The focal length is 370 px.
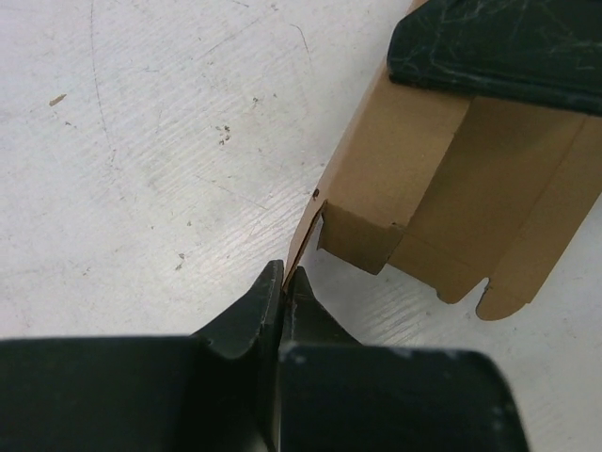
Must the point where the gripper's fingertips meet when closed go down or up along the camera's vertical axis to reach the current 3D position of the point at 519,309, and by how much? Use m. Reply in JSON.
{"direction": "down", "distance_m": 0.025}

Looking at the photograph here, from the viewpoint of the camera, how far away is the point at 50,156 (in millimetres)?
227

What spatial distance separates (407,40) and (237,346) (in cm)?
8.7

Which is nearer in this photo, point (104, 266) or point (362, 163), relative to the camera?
point (362, 163)

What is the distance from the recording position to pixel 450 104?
0.330 feet

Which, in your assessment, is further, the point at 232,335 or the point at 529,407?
the point at 529,407

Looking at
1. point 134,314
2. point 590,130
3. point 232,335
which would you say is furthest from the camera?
point 134,314

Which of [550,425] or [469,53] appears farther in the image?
[550,425]

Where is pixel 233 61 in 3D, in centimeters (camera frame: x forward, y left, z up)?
(21.7, 3.8, 9.9)

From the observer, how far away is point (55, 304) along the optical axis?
0.728 feet

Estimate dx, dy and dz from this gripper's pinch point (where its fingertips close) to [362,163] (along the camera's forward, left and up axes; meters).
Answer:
(-0.039, -0.024, 0.037)

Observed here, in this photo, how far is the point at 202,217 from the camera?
21.5cm

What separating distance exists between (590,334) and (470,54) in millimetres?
176

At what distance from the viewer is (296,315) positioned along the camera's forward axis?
91mm

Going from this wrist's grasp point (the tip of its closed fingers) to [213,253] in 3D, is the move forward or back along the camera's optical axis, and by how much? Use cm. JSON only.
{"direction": "forward", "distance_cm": 6.3}

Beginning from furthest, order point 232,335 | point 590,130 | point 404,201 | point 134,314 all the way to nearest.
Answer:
point 134,314 > point 590,130 > point 404,201 > point 232,335

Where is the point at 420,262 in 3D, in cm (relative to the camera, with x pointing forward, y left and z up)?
(19.8, -6.5, -1.7)

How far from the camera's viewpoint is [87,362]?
3.2 centimetres

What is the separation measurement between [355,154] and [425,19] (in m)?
0.039

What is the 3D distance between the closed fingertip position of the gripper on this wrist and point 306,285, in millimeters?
33

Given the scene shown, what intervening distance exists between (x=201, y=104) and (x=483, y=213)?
16.9 cm

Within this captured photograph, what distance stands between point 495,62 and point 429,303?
139 mm

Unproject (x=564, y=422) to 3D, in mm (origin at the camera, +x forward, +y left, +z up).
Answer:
(189, -137, -99)

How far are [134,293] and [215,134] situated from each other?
105mm

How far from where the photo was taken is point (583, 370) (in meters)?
0.189

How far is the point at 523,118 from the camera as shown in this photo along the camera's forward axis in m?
0.184

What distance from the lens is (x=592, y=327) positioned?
0.189 metres
